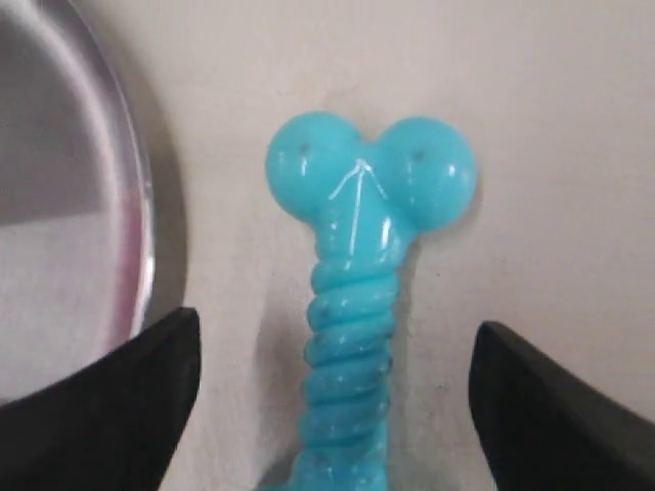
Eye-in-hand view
Fingertips to the plate at (76,194): how far?
Options: 250 mm | 170 mm | 369 mm | 115 mm
115 mm
